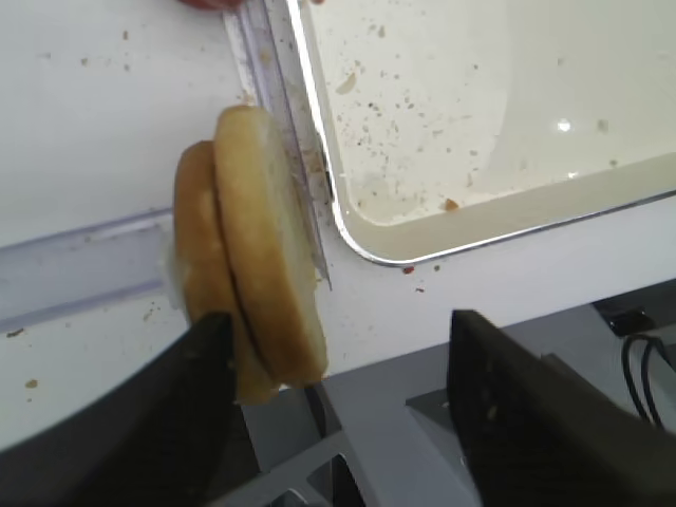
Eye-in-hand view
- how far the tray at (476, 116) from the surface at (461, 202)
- Approx. 39 mm
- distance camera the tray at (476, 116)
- Approx. 228 mm
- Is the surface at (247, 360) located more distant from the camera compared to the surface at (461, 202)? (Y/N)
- N
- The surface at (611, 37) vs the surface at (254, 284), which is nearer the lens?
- The surface at (254, 284)
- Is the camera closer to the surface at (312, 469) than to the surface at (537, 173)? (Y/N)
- N
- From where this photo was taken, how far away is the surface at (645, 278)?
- Approx. 276 mm
